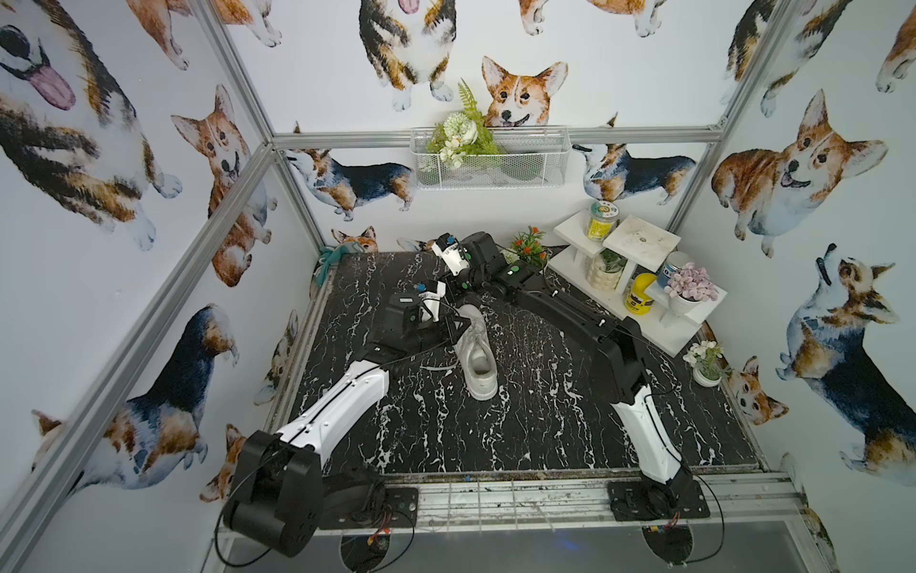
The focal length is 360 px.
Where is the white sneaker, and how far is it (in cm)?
(475, 347), 89.9 cm
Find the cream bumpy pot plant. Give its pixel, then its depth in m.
(603, 274), 1.069 m
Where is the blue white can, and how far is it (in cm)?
(674, 261), 87.2 cm
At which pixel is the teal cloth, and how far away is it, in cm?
(329, 255), 120.7 cm
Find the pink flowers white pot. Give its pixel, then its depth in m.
(692, 285), 0.804 m
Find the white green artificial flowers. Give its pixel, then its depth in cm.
(463, 132), 79.2 cm
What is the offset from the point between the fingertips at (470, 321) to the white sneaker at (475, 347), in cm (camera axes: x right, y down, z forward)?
1.1, 7.4, 7.8
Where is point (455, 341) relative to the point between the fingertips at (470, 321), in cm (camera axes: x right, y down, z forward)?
-2.7, 2.9, -9.9
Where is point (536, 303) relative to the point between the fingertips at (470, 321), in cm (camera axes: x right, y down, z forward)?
12.4, -5.2, -18.1
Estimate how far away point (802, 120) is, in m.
0.742
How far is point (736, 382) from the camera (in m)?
0.948
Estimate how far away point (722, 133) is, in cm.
93.3
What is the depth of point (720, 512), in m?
0.713
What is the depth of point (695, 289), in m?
0.797
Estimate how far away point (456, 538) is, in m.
0.746
